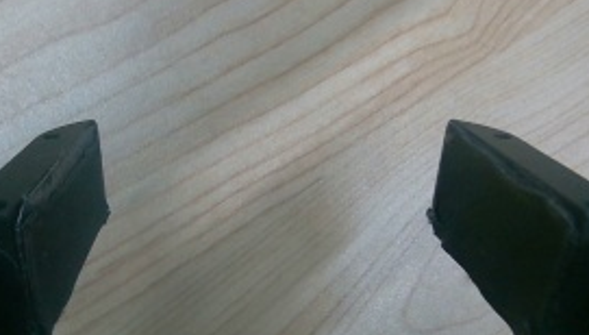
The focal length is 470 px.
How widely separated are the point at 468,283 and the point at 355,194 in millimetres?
39

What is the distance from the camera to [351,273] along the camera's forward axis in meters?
0.13

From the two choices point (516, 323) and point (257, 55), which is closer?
point (516, 323)

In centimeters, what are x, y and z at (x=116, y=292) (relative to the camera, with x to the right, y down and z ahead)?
(-4.4, 3.1, 11.1)

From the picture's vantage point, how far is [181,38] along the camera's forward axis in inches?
4.95

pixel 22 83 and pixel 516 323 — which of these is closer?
pixel 516 323

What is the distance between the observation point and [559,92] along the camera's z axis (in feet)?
0.49

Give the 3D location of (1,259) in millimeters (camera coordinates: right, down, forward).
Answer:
(-43, 14, 65)

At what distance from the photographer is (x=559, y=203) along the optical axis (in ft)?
0.25

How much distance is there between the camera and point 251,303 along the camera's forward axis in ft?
0.39

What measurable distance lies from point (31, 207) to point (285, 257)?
2.69 inches

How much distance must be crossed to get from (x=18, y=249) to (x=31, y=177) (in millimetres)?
14

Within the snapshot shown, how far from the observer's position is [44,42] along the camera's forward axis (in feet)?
0.38

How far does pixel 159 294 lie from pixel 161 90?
0.05 m

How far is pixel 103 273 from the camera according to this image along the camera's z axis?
0.11m

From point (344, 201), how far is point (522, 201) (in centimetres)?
5.3

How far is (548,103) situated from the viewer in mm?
149

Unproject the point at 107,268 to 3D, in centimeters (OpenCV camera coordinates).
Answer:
(-4.6, 2.5, 11.2)

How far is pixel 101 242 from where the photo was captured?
0.369ft

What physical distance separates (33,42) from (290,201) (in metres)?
0.08

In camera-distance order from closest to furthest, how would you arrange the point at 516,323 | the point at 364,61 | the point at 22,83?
1. the point at 516,323
2. the point at 22,83
3. the point at 364,61

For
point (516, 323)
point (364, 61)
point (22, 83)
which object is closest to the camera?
point (516, 323)
